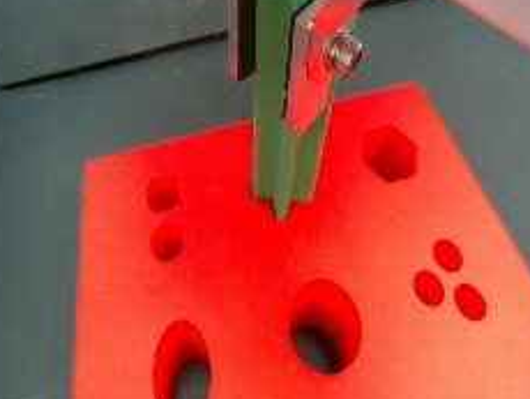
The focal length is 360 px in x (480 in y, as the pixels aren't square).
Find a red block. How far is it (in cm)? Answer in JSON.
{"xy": [443, 335], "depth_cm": 16.7}
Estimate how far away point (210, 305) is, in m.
0.176
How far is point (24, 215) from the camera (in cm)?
26.4
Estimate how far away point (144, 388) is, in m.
0.157
